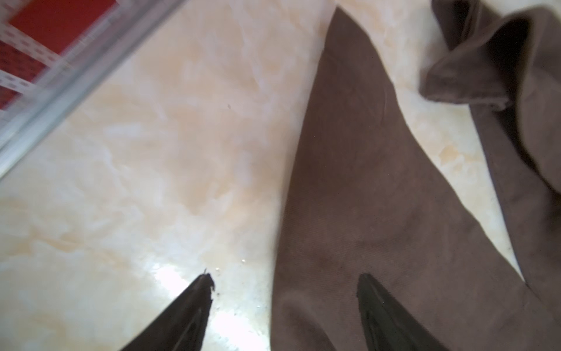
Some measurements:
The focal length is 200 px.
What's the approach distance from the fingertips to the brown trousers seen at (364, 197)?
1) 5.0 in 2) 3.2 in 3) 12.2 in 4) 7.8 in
2)
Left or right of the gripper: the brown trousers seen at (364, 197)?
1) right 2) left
1)
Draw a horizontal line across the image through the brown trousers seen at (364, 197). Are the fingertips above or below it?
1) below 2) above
1)
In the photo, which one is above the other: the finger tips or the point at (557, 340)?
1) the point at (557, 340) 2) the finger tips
2)
